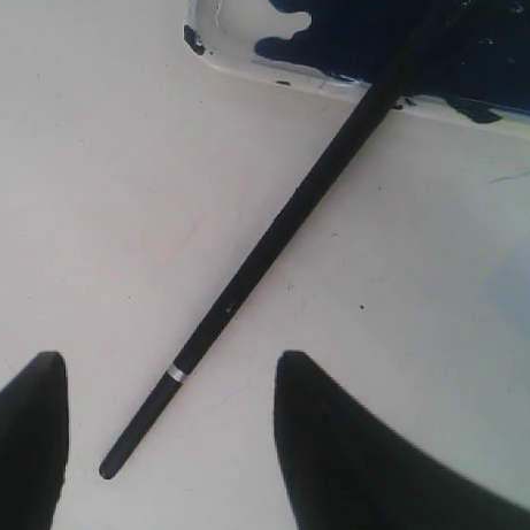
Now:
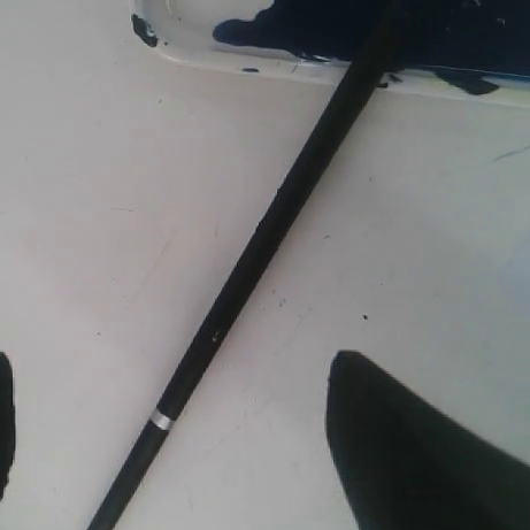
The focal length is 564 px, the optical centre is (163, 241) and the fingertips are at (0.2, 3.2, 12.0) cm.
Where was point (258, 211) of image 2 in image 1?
[277, 205]
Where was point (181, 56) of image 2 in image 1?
[223, 65]
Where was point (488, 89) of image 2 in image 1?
[490, 119]
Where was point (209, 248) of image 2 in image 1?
[231, 233]
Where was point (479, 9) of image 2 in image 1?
[490, 48]
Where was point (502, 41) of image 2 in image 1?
[508, 78]
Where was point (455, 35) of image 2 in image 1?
[467, 68]
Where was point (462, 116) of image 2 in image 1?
[469, 142]
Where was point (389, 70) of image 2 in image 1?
[405, 94]
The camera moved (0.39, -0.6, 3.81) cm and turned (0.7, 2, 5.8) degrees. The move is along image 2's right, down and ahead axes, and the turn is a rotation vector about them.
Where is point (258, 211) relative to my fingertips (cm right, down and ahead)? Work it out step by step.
Same point in image 1: (277, 205)
Lens distortion: small
Corrected for the turn = (277, 205) rotated by (-0.7, -2, -5.8) degrees = (253, 202)
Parallax in y = 202 - 211 = -9 px, too small to triangulate
Depth by eye ~ 24.1 cm
Right of the camera = (x - centre x) * depth / focal length = (258 - 163) * 24.1 / 564 = 4.1 cm
Down from the camera = (y - centre y) * depth / focal length = (211 - 241) * 24.1 / 564 = -1.3 cm
From the fingertips = (right, down, depth) - fingertips = (4.1, -1.3, 24.1) - (0.2, 3.2, 12.0) = (3.9, -4.5, 12.1) cm
Between the fingers? no
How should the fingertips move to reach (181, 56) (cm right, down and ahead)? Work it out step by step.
Same point in image 1: (223, 65)
Lens distortion: small
Corrected for the turn = (223, 65) rotated by (-0.7, -2, -5.8) degrees = (185, 69)
Parallax in y = 69 - 56 = 13 px
Pixels from centre = 69 - 241 = -172 px
Depth = (focal length * move down - pixels from centre * move ahead) / parallax = (564 * (-0.6) - (-172) * 3.81) / 13 = (-338.4 - (-655.32)) / 13 = 316.92 / 13 = 24.4 cm
Right of the camera = (x - centre x) * depth / focal length = (181 - 163) * 24.4 / 564 = 0.8 cm
Down from the camera = (y - centre y) * depth / focal length = (56 - 241) * 24.4 / 564 = -8.0 cm
From the fingertips = (right, down, depth) - fingertips = (0.8, -8.0, 24.4) - (0.2, 3.2, 12.0) = (0.6, -11.2, 12.4) cm
Between the fingers? no
